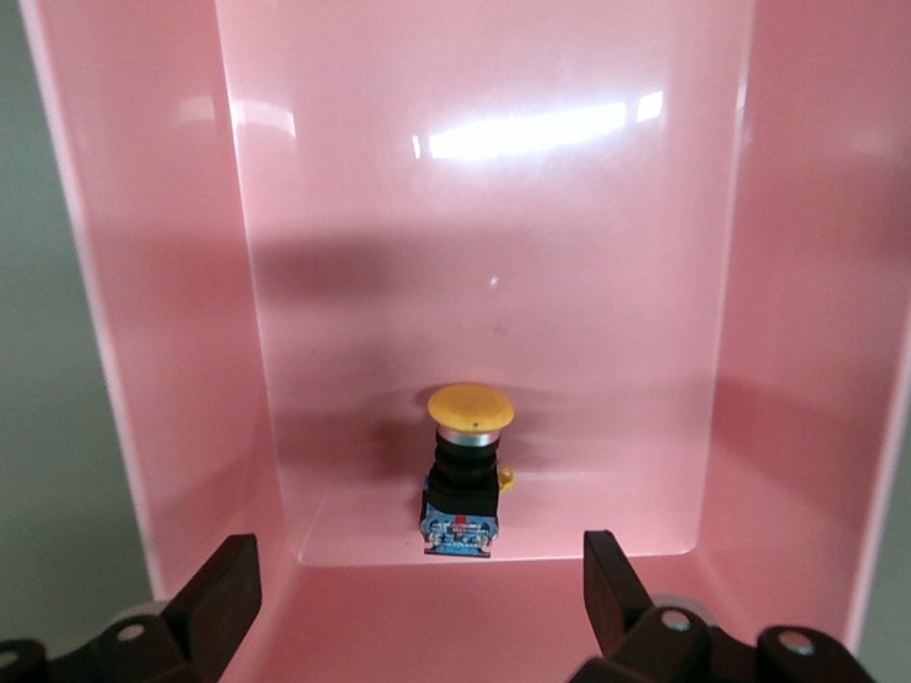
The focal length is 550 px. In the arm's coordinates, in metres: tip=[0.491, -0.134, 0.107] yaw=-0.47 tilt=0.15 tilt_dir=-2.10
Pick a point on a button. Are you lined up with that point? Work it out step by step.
Button: pixel (466, 477)
Spot straight below the gripper: (433, 425)
Error right in the picture ≈ 0.014 m
Error up in the picture ≈ -0.024 m
Picture right, in the arm's axes = (cos(yaw), sin(yaw)) = (cos(-0.47), sin(-0.47)) = (0.892, -0.453)
Picture up, in the arm's axes = (-sin(yaw), cos(yaw)) = (0.453, 0.892)
Move = error right × picture right + error up × picture up = 0.014 × (0.892, -0.453) + (-0.024) × (0.453, 0.892) = (0.002, -0.028) m
New position = tip + move = (0.491, -0.134) + (0.002, -0.028) = (0.493, -0.162) m
Length of the move = √(0.002² + (-0.028)²) = 0.028 m
Lined up (within 0.02 m)? 0.028 ≥ 0.02, so no
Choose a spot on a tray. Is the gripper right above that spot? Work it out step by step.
Tray: pixel (171, 285)
Spot straight below the gripper: (433, 425)
Error right in the picture ≈ -0.088 m
Error up in the picture ≈ 0.072 m
Picture right, in the arm's axes = (cos(yaw), sin(yaw)) = (cos(-0.47), sin(-0.47)) = (0.892, -0.453)
Picture up, in the arm's axes = (-sin(yaw), cos(yaw)) = (0.453, 0.892)
Move = error right × picture right + error up × picture up = -0.088 × (0.892, -0.453) + 0.072 × (0.453, 0.892) = (-0.046, 0.104) m
New position = tip + move = (0.491, -0.134) + (-0.046, 0.104) = (0.445, -0.030) m
Length of the move = √((-0.046)² + 0.104²) = 0.114 m
Lined up (within 0.02 m)? 0.114 ≥ 0.02, so no
